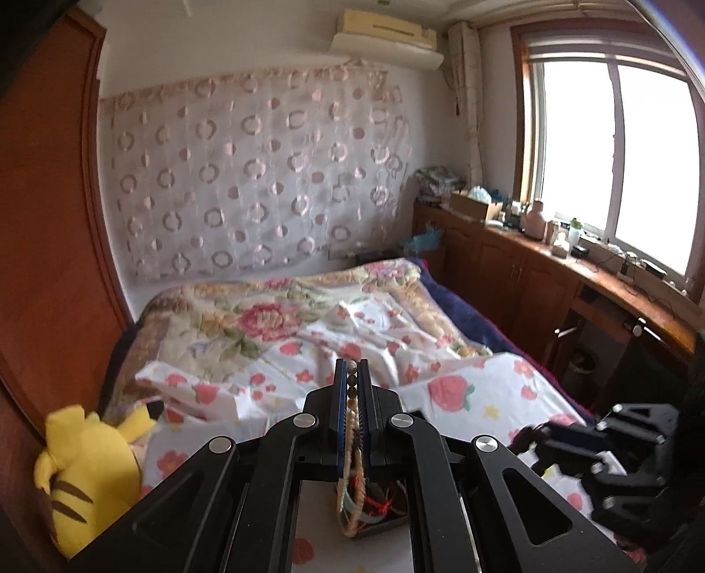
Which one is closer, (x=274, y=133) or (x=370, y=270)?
(x=370, y=270)

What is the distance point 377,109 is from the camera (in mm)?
1666

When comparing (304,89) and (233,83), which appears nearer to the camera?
(233,83)

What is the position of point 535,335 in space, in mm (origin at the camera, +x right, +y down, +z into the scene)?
(1028, 201, 1263)

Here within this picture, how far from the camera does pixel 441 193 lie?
1.91 meters

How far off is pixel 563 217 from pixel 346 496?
190.8 cm

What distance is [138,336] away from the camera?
0.83 meters

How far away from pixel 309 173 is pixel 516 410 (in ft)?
6.14

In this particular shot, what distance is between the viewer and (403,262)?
1.44m

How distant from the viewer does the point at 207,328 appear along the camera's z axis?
0.95m

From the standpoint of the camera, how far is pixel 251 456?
6.6cm

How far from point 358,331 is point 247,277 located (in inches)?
52.50

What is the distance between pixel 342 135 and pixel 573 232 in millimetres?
1677

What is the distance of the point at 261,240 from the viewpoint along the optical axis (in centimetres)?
188.7

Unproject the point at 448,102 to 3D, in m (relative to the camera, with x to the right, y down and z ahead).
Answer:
(0.843, -1.714, 1.792)

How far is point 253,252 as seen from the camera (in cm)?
190.4

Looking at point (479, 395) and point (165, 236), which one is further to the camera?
point (165, 236)

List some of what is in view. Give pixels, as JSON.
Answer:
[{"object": "pale bead strand", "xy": [351, 423]}]
